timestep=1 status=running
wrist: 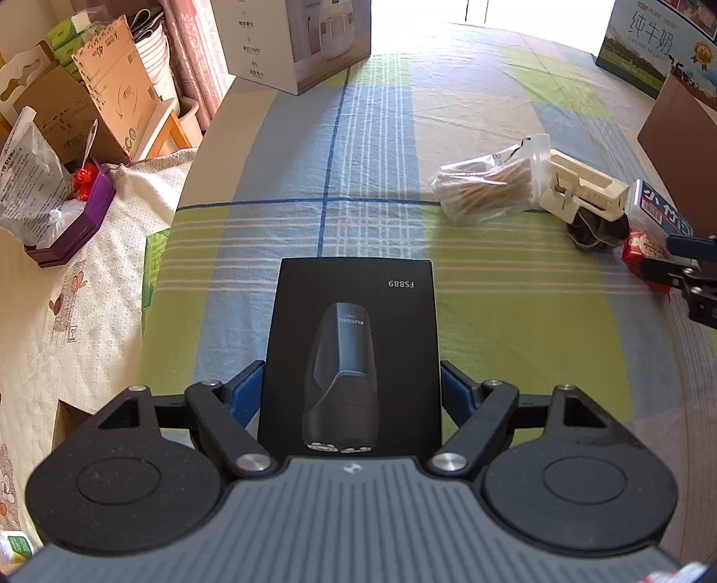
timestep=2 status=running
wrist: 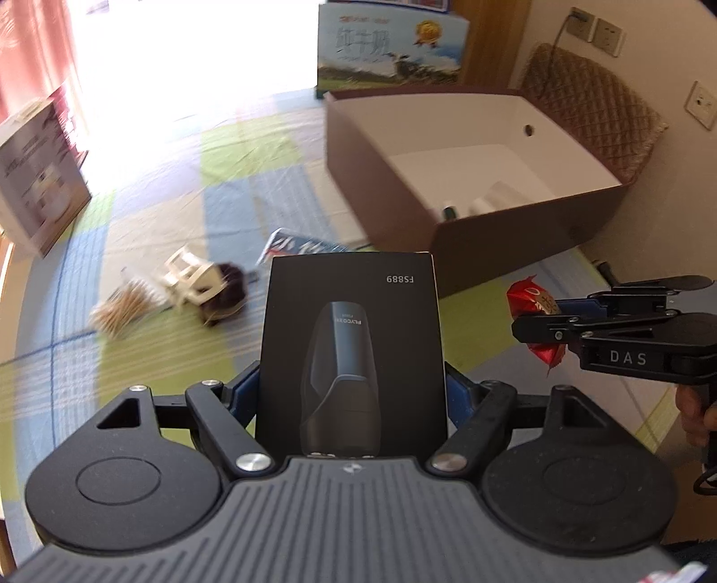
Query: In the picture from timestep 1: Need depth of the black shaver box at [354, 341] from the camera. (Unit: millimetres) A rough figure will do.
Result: around 132 mm
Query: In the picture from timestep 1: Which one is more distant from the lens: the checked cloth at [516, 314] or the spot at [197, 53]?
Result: the spot at [197, 53]
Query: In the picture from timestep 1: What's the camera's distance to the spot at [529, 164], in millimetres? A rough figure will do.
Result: around 203 mm
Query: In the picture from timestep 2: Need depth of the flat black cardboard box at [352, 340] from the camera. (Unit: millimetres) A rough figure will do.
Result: around 129 mm
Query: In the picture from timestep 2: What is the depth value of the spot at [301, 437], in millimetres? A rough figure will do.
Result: around 115 mm
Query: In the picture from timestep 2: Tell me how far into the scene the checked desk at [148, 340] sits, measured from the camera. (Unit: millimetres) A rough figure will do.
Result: around 286 mm
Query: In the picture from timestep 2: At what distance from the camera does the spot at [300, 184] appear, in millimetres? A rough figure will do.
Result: around 430 mm
